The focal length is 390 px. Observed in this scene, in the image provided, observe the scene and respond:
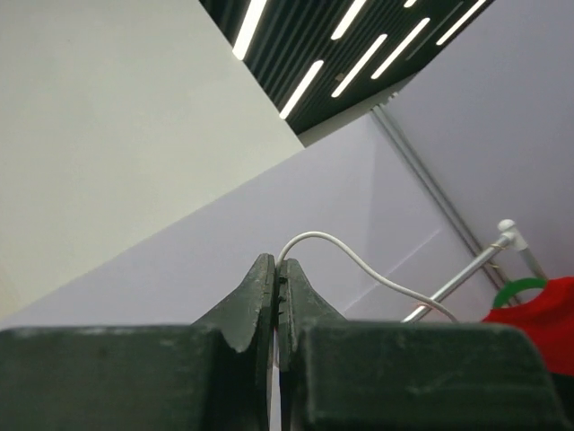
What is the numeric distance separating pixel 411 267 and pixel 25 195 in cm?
86.3

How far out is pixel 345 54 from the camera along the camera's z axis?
10.173 feet

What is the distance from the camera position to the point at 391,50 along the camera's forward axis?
3.339 meters

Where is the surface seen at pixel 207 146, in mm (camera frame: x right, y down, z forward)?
(-198, -171, 964)

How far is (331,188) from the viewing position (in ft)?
3.079

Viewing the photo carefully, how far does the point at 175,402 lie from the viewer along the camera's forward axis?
0.031m

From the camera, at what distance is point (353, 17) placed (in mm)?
2711

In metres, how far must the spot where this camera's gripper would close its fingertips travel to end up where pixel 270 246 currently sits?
0.691

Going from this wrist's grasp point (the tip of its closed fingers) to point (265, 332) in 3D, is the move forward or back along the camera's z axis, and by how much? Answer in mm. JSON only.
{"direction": "back", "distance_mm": 64}

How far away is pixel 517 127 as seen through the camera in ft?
2.622

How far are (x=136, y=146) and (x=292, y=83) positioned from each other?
94.17 inches

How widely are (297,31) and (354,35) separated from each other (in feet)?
1.959

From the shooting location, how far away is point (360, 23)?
2818mm

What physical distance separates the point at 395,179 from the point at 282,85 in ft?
7.370

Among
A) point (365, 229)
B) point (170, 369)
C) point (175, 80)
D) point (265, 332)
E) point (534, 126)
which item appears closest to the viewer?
point (170, 369)

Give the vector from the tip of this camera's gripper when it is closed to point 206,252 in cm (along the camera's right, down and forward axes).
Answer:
(-15.8, 5.7, 63.6)

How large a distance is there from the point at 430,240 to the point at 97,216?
0.787 m

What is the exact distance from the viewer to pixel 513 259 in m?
0.939

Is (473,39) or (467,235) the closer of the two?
(473,39)

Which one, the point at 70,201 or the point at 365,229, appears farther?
the point at 365,229

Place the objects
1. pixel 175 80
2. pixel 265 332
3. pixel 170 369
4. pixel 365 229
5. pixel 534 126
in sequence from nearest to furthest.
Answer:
pixel 170 369 < pixel 265 332 < pixel 534 126 < pixel 365 229 < pixel 175 80

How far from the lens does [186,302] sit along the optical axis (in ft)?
2.430

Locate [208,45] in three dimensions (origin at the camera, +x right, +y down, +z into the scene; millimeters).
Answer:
(-220, -477, 1082)

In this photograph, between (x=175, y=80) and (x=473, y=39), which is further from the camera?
(x=175, y=80)

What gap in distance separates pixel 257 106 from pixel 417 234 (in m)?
0.542

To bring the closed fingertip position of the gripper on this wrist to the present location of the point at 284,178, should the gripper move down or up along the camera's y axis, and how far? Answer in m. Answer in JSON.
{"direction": "up", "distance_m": 0.105}

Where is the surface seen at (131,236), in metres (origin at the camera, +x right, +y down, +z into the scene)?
(-0.331, 0.045, 0.819)
